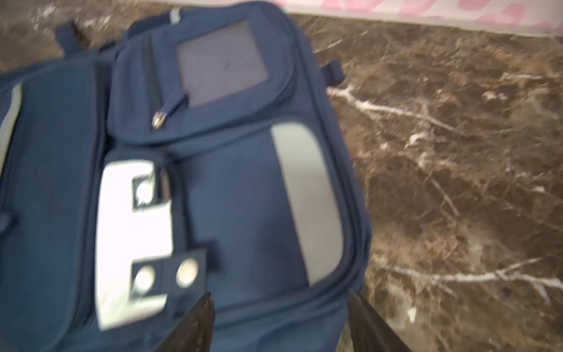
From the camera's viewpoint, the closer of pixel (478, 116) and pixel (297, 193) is pixel (297, 193).
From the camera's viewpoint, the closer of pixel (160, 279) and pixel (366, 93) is pixel (160, 279).
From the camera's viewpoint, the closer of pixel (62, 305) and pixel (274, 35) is pixel (62, 305).
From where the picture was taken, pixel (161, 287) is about 13.5 cm away.
